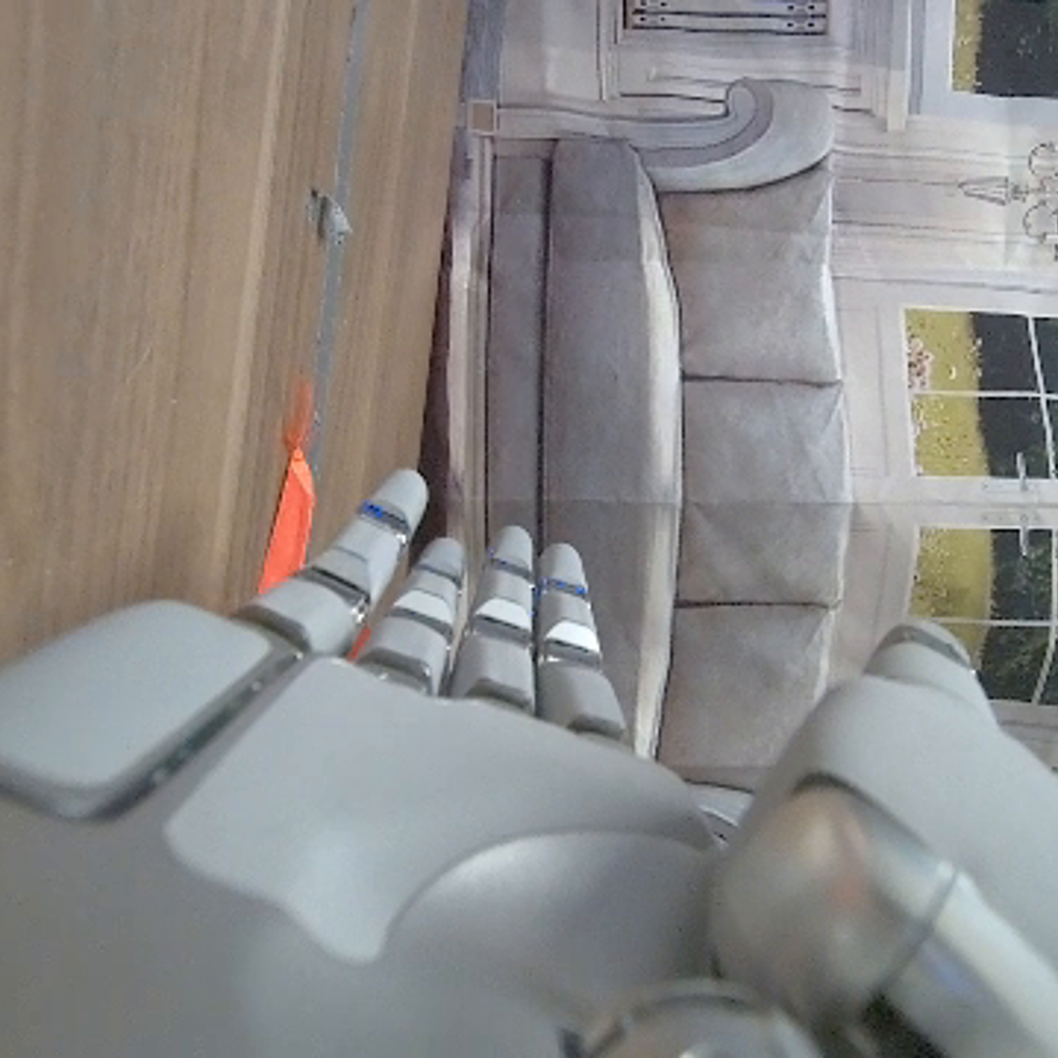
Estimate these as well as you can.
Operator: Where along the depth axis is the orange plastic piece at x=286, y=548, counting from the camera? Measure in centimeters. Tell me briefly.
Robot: Somewhere near 29 centimeters.
